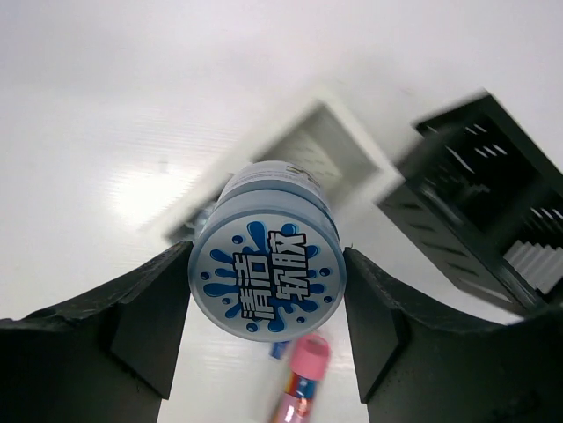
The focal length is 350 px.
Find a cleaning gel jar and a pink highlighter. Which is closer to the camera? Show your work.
Cleaning gel jar: pixel (266, 269), depth ≈ 13.3 cm
Pink highlighter: pixel (311, 352), depth ≈ 38.1 cm
Comparison: 13.3 < 38.1
Closer: cleaning gel jar
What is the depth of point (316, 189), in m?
0.155
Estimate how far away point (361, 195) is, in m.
0.283
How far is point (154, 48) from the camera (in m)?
0.383
